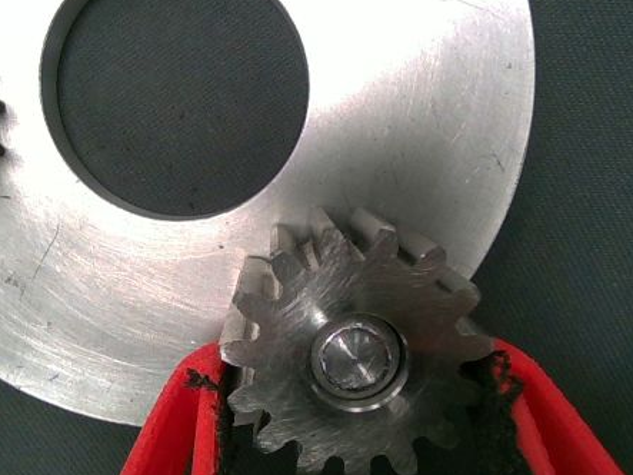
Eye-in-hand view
Straight-line distance, the smaller gear near (355, 362) to the spot at pixel (576, 229): seven centimetres.
From the look of it, the smaller gear near (355, 362) is eight centimetres from the camera.
The spot at pixel (289, 189) lies at a distance from the spot at pixel (130, 35) of about four centimetres.
The distance from the camera to the spot at pixel (546, 325) is twelve centimetres.
